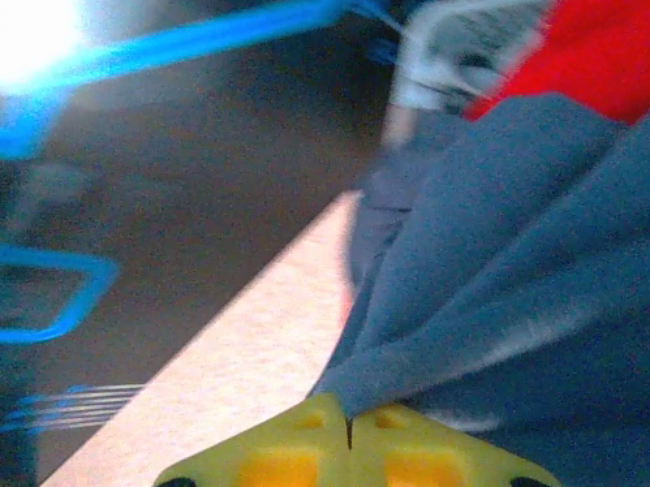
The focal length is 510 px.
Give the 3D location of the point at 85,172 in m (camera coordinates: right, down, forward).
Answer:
(-0.154, -0.046, 0.331)

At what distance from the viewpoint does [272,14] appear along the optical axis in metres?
0.284

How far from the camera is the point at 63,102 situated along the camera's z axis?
0.932 feet

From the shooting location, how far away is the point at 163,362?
23.96 inches

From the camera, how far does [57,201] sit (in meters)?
0.343

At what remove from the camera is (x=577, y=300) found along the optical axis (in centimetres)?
10.1

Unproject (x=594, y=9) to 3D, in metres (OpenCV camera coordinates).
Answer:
(0.131, -0.113, 0.238)

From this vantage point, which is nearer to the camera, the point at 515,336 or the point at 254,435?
the point at 254,435

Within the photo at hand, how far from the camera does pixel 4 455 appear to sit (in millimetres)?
664

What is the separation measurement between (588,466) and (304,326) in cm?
37.4

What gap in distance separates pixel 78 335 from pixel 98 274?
0.338ft

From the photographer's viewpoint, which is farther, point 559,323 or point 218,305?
point 218,305

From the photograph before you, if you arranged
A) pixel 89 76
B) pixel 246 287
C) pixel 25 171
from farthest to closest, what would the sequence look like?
pixel 246 287, pixel 25 171, pixel 89 76

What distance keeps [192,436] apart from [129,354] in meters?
0.112

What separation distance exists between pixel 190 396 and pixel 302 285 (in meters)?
0.208

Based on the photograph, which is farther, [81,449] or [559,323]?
[81,449]

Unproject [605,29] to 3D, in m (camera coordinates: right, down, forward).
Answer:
(0.134, -0.102, 0.235)

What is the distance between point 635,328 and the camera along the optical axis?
4.06 inches

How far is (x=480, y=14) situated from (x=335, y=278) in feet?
0.802

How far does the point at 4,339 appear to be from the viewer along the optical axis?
0.452 meters

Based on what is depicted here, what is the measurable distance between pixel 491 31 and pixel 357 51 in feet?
0.277

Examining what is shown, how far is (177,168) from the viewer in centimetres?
35.8

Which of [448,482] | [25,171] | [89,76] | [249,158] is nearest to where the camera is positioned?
[448,482]
